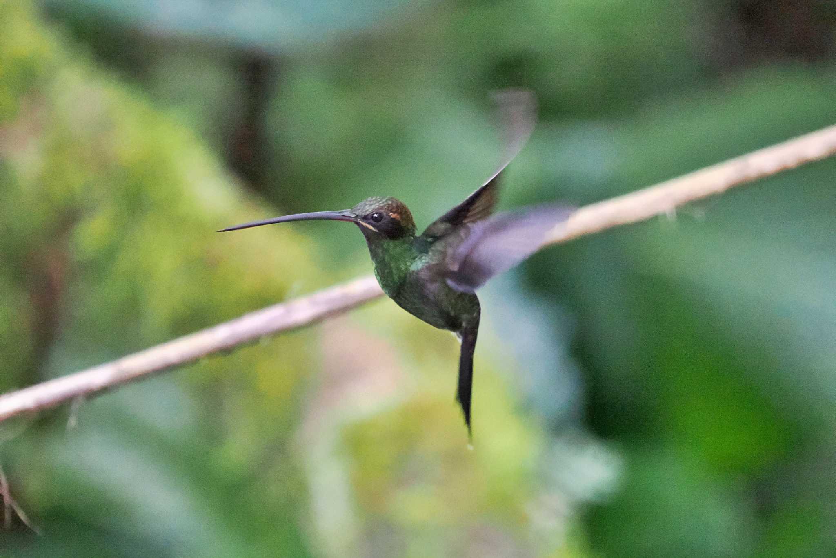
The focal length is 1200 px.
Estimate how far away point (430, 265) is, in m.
0.305
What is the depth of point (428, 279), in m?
0.304
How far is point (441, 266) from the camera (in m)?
0.307
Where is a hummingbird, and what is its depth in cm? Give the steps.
Location: (451, 245)
Edge pixels: (401, 305), (534, 102)
Apparent size = sqrt((534 - 401)**2 + (305 - 102)**2) = 243 px
Real size ~ 6.1 cm
Depth = focal length * real size / apparent size = 1200 * 6.1 / 243 = 30.1 cm
